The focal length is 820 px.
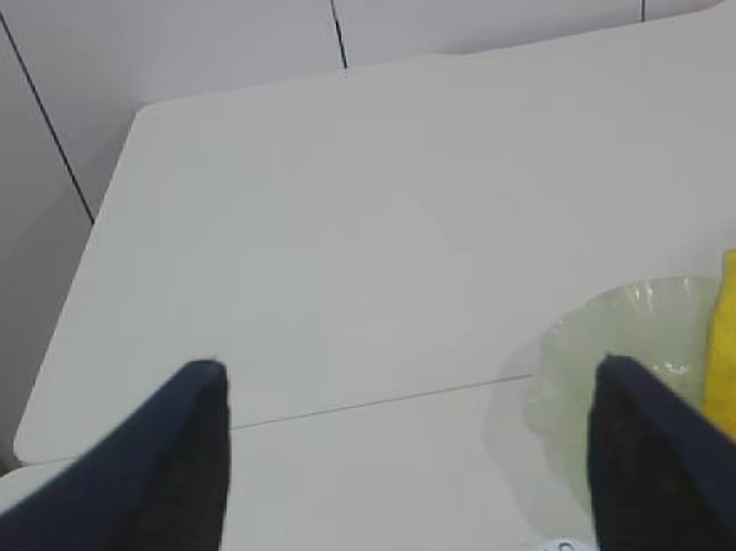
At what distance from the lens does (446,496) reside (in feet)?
1.786

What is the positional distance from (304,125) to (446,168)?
8.55 inches

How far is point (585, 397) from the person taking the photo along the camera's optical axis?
1.792ft

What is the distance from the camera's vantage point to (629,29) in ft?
3.415

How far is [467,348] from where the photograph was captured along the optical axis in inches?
25.39

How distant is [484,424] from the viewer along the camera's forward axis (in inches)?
23.02

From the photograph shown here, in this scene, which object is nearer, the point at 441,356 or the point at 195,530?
the point at 195,530

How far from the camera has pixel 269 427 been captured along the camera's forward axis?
618 millimetres

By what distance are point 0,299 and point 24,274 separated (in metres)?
0.064

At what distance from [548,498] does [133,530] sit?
0.478m

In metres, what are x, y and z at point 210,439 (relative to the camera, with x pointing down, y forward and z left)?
(0.021, 0.111, 0.020)

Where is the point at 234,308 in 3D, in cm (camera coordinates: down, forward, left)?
(2.8, 73.5, 11.7)

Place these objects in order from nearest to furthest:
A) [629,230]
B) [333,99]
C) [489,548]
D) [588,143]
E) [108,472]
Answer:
1. [108,472]
2. [489,548]
3. [629,230]
4. [588,143]
5. [333,99]

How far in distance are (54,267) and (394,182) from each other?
65.1 centimetres

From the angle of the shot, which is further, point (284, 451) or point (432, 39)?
point (432, 39)

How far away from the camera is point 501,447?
1.855ft

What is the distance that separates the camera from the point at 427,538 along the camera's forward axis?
0.523 meters

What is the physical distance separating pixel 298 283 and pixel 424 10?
482mm

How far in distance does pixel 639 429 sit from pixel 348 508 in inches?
18.62

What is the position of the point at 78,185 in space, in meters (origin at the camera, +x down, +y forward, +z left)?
(-0.128, 1.181, 0.410)

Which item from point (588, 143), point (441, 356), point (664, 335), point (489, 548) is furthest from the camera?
point (588, 143)

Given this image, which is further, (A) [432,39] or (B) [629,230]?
(A) [432,39]

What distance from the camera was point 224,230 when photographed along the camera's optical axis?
83.5 cm
